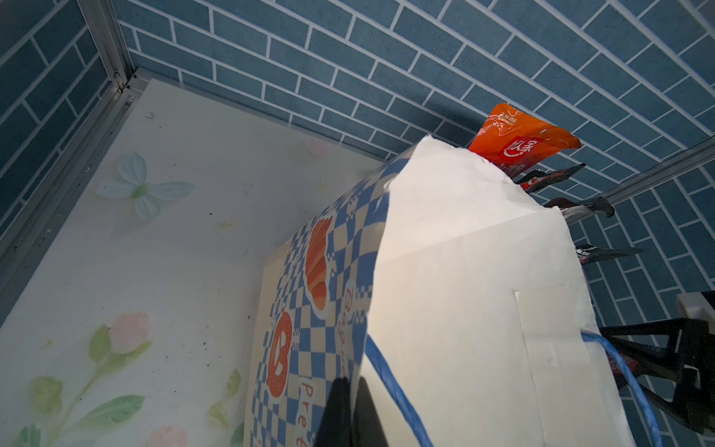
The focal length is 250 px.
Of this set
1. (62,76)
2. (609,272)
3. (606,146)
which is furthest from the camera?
(609,272)

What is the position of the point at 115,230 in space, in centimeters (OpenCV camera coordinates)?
(-32.5, -0.9, 34.7)

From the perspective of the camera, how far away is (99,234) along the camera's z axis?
33.8cm

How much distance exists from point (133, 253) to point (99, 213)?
0.073 meters

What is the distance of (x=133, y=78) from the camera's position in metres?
0.470

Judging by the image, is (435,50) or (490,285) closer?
(490,285)

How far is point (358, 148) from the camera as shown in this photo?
61.0cm

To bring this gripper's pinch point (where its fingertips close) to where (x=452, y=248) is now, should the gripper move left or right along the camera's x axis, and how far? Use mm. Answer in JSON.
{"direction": "right", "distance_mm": 98}

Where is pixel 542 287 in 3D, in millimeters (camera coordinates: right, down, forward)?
(187, 45, 243)

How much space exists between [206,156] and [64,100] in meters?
0.211

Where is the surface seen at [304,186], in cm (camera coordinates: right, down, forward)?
(-9.1, -9.4, 49.6)

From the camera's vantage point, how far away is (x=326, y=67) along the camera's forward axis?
47.0cm

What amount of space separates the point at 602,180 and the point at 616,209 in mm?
112

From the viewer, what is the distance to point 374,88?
0.497m

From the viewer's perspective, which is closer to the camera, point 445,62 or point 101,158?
point 101,158

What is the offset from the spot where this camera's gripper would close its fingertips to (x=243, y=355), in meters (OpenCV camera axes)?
(-0.146, 0.100, 0.248)

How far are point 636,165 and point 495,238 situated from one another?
2.473 ft

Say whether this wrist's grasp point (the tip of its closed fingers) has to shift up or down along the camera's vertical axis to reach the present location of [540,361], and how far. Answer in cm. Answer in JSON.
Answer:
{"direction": "down", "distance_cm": 5.9}

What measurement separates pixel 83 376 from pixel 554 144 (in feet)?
2.312

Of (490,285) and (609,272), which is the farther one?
(609,272)

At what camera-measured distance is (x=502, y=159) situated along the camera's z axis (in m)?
0.416

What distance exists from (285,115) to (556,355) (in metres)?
0.583

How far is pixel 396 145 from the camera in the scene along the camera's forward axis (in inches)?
24.12

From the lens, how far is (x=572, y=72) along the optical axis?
0.466 meters

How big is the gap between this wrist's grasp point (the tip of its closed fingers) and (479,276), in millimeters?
200

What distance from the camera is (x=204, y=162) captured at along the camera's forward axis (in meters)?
0.436

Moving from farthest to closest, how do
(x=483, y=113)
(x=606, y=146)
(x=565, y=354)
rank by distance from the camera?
(x=606, y=146) → (x=483, y=113) → (x=565, y=354)
